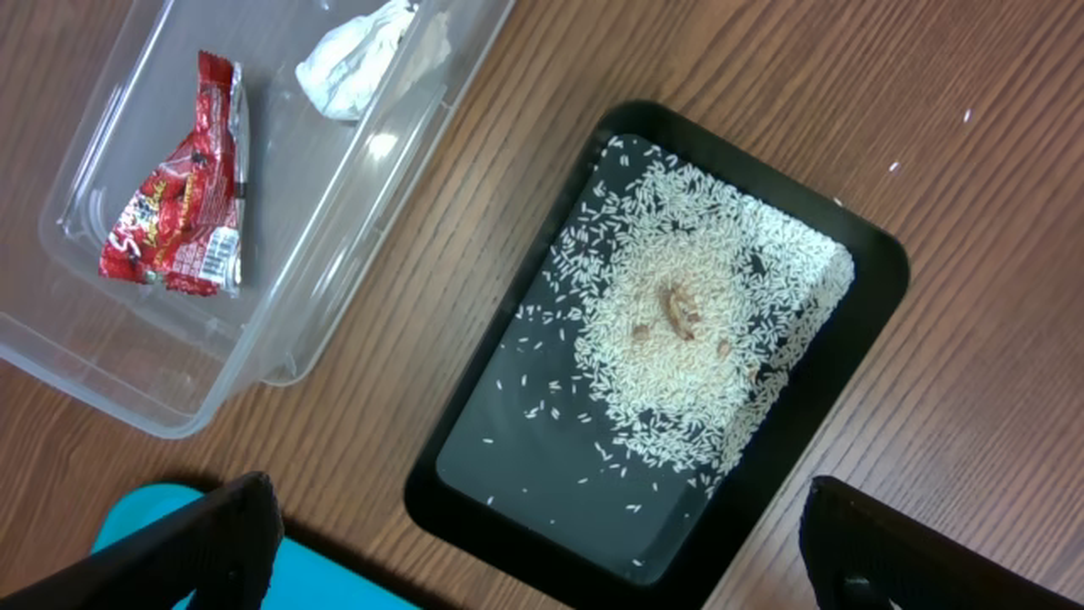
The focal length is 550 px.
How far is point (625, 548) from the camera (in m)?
0.357
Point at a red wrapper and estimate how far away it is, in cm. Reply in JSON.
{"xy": [171, 246], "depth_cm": 30.5}
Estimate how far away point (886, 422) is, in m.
0.340
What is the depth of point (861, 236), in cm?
30.6
